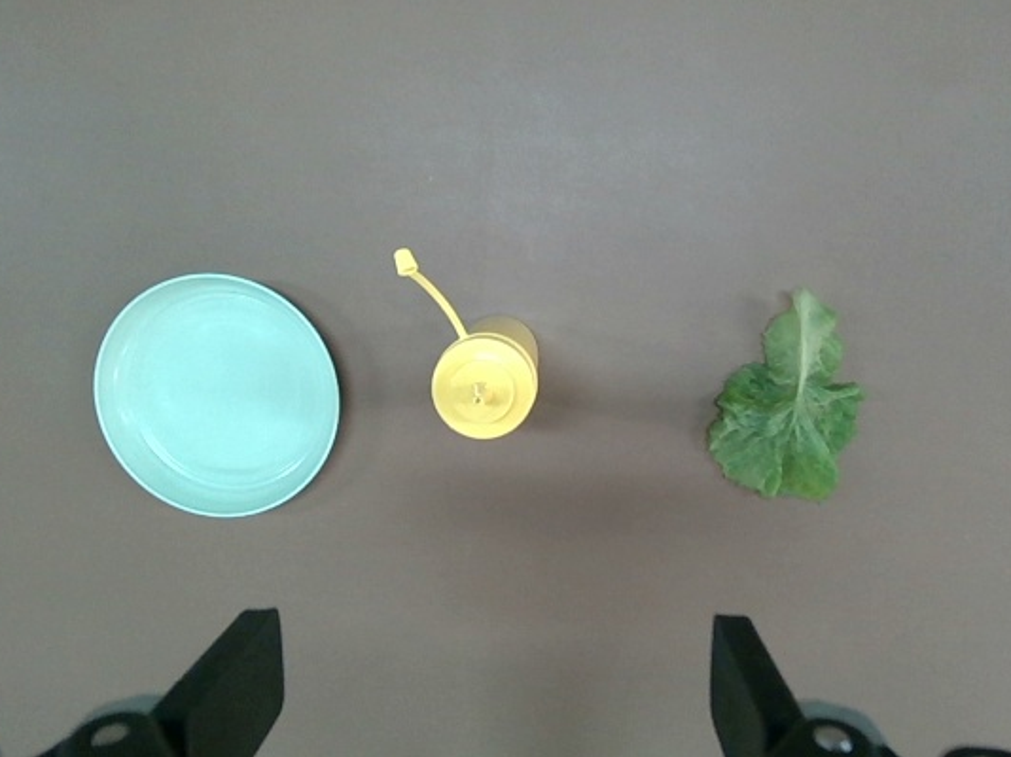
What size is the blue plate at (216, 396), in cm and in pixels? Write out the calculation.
Real size ≈ 19.6 cm
Edge pixels: (95, 395), (337, 395)
Size in the image = 337 - 95 = 242 px
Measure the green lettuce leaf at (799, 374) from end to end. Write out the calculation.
Real size ≈ 15.7 cm
Edge pixels: (759, 492), (823, 308)
Size in the image = sqrt((823 - 759)^2 + (492 - 308)^2) = 195 px
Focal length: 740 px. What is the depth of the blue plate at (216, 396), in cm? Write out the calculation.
Depth = focal length * real size / size in the image = 740 * 19.6 / 242 = 59.9 cm
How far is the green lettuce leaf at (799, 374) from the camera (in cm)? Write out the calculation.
Depth = focal length * real size / size in the image = 740 * 15.7 / 195 = 59.6 cm
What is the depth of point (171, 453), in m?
0.605
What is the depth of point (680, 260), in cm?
58.3
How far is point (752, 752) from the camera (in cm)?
11.8
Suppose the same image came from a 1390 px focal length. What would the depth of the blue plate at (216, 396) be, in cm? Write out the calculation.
Depth = focal length * real size / size in the image = 1390 * 19.6 / 242 = 112.6 cm
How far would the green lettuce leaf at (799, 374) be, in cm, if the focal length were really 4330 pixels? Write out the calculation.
Depth = focal length * real size / size in the image = 4330 * 15.7 / 195 = 348.6 cm
